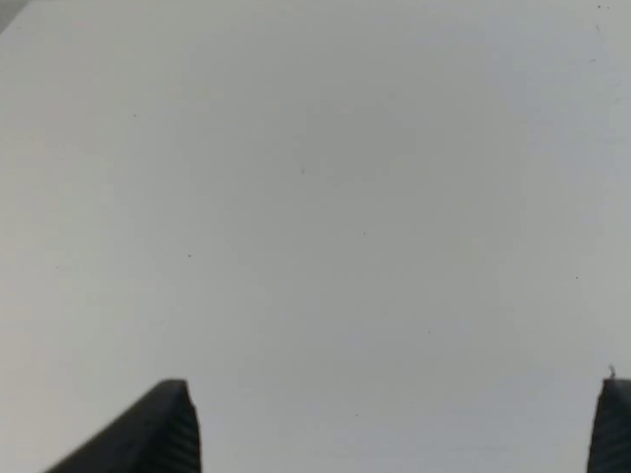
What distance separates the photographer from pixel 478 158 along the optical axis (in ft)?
1.257

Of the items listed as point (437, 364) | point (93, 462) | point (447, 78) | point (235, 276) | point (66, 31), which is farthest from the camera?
point (66, 31)

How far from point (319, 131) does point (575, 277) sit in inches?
6.38

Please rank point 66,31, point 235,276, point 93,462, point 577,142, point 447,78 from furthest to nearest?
1. point 66,31
2. point 447,78
3. point 577,142
4. point 235,276
5. point 93,462

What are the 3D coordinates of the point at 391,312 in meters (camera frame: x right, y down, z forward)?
(0.031, 0.031, 0.312)

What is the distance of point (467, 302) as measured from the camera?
0.312 meters

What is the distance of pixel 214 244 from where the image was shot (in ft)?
1.160

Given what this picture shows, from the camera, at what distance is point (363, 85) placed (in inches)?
17.53

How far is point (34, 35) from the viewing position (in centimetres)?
53.0

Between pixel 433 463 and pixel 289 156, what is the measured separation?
0.627 ft

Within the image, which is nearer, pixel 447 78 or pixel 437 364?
pixel 437 364

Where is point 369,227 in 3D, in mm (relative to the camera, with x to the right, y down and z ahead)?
(25, -4, 352)

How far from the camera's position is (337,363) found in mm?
295

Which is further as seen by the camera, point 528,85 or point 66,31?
point 66,31

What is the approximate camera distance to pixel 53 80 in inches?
18.94

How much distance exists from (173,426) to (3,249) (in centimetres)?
29.0

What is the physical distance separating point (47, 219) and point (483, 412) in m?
0.225

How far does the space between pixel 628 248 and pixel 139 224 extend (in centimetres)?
22.1

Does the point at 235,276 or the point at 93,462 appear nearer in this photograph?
the point at 93,462

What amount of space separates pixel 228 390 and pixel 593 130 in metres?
0.231

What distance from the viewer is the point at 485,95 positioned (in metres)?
0.426

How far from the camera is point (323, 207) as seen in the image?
1.201 ft

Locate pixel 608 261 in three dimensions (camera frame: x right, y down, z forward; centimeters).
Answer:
(12.4, 1.0, 32.1)
